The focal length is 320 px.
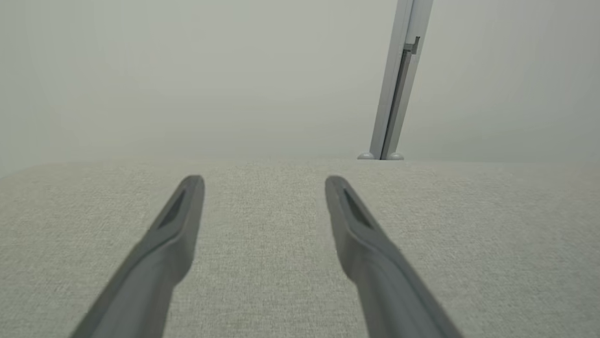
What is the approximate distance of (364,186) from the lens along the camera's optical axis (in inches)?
15.31

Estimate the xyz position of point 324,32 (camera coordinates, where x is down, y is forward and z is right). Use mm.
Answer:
(-277, 648, 49)

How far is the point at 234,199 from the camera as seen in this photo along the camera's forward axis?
348 millimetres

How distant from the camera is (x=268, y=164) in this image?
17.22 inches

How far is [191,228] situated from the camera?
0.277 feet

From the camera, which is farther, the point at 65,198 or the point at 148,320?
the point at 65,198

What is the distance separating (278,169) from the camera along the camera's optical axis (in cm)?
42.6

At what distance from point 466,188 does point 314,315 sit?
0.871ft

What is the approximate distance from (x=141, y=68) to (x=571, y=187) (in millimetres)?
766

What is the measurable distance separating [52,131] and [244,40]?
0.53 m

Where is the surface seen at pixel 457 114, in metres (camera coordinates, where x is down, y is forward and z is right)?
(-0.126, 0.760, 0.360)

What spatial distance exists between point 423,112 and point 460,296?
22.76 inches

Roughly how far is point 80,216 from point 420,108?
2.268ft

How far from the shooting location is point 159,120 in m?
0.72

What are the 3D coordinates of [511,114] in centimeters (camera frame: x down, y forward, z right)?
(-12.6, 76.4, 48.4)

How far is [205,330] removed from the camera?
0.21m

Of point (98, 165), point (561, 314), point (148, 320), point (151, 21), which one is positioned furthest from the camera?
point (151, 21)

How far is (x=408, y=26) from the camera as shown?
2.175ft

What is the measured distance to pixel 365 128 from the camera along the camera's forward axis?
2.489 ft

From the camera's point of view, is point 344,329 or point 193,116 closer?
point 344,329

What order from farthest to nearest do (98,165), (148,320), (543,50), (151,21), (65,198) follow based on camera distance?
(543,50), (151,21), (98,165), (65,198), (148,320)

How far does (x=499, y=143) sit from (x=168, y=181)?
0.77 m

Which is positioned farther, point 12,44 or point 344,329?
point 12,44
